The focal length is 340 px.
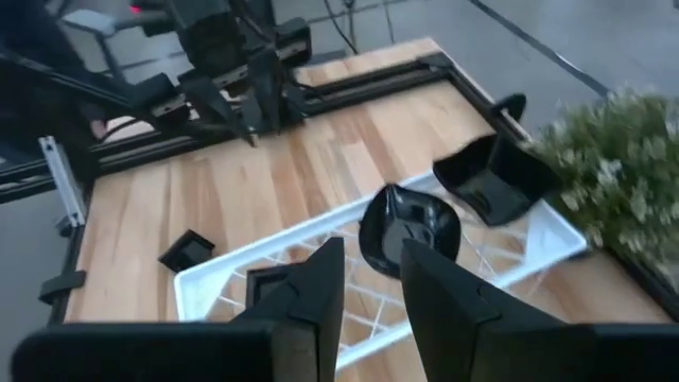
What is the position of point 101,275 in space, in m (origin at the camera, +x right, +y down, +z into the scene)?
(-0.353, 0.121, 0.496)

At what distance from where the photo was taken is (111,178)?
62.2cm

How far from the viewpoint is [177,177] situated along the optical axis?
60.9 centimetres

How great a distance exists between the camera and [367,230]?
0.302 metres

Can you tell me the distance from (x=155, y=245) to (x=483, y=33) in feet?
8.384

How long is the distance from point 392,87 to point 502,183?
0.420 meters

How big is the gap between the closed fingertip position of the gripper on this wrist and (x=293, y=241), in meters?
0.241

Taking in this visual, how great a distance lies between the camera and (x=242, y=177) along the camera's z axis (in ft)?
1.954

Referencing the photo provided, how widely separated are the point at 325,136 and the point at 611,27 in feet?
8.738

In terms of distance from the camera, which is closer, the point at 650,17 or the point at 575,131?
the point at 575,131

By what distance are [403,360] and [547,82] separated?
84.28 inches

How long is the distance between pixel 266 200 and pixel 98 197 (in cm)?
30.7

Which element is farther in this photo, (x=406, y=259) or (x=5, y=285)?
(x=5, y=285)

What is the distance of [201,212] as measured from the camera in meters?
0.555

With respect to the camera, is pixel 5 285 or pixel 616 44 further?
pixel 616 44

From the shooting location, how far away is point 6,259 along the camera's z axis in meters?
0.547

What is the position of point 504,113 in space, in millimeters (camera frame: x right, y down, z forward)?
(289, -143, 613)

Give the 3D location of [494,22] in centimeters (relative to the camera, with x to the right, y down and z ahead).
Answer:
(109.7, -122.9, 246.3)

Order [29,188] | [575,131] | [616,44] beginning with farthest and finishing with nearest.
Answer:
[616,44] > [29,188] > [575,131]

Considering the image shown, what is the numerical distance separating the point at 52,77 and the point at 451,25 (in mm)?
2560

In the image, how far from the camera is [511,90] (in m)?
1.980

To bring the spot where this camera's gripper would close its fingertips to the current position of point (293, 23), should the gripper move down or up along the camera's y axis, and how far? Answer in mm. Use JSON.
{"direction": "up", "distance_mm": 195}

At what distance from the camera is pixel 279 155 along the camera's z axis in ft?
2.038

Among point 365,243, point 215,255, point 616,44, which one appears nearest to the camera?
point 365,243

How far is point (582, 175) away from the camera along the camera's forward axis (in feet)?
1.073

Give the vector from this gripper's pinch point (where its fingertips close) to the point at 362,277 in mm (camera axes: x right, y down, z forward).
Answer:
(15, 95, 352)

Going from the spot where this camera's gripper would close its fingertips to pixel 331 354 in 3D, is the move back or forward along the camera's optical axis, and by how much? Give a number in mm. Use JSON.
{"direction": "back", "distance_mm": 31}
